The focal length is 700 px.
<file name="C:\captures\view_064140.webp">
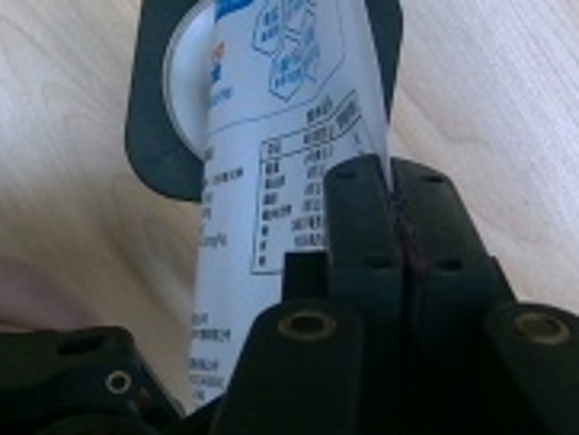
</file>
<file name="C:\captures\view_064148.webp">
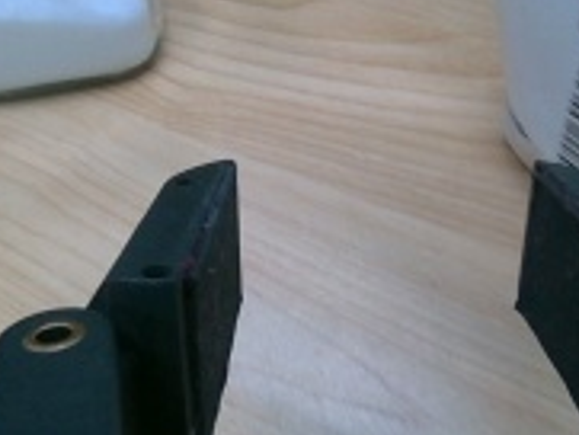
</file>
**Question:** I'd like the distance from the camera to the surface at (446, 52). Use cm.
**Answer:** around 22.0 centimeters

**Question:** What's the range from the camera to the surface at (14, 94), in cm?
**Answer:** around 22.2 centimeters

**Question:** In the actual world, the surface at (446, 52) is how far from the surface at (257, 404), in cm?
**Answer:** around 13.4 centimeters

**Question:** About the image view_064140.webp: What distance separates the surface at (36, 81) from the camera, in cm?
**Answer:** around 27.1 centimeters

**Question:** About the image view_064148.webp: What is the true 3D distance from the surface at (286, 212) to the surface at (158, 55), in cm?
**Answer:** around 8.7 centimeters

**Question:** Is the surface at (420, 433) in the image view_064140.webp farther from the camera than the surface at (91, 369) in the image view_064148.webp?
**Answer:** yes

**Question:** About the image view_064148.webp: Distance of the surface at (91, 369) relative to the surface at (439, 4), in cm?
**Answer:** around 21.0 centimeters

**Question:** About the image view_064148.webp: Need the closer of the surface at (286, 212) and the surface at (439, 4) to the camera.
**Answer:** the surface at (286, 212)

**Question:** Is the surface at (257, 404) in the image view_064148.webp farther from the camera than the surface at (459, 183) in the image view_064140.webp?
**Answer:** no

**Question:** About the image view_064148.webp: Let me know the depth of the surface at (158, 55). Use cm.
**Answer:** around 23.1 centimeters

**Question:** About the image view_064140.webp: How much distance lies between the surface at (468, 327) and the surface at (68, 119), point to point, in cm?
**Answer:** around 22.6 centimeters

